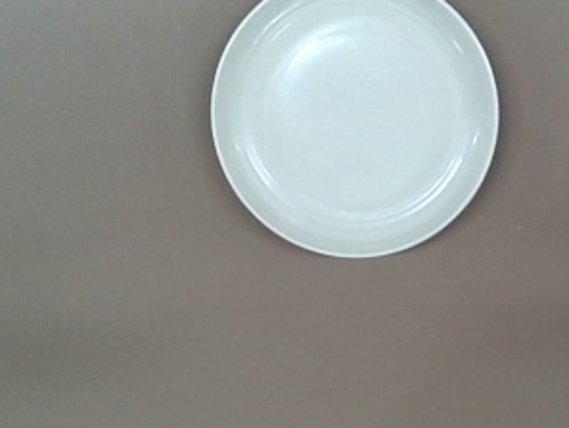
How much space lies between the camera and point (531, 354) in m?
0.552

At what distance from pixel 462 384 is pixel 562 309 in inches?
3.83

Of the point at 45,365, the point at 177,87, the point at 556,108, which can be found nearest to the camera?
the point at 556,108

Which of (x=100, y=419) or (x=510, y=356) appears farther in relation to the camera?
(x=100, y=419)

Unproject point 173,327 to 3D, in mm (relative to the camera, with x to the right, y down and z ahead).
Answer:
(-84, 88, 591)

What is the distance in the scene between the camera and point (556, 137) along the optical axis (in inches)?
20.28

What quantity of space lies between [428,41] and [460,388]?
266mm

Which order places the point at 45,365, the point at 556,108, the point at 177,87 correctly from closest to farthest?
the point at 556,108 < the point at 177,87 < the point at 45,365

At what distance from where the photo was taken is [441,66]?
1.671 feet

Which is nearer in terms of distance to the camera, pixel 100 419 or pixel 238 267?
pixel 238 267

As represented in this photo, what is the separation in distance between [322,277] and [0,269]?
24.6 centimetres

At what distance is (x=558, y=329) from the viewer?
1.787 ft

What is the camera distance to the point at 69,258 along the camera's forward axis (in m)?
0.591

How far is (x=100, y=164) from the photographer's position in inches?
22.49

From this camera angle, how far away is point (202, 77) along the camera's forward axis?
546 millimetres

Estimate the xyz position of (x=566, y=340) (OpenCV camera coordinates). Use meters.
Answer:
(0.216, 0.098, 0.545)

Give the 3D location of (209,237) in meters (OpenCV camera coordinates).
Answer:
(-0.054, 0.017, 0.571)

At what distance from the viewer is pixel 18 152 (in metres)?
0.578

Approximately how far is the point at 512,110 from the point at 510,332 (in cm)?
17.0

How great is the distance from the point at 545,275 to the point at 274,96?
239 millimetres

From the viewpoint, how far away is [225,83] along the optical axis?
52.4cm

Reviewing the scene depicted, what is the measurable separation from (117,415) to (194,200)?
0.189 metres

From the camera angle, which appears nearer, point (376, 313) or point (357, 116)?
point (357, 116)
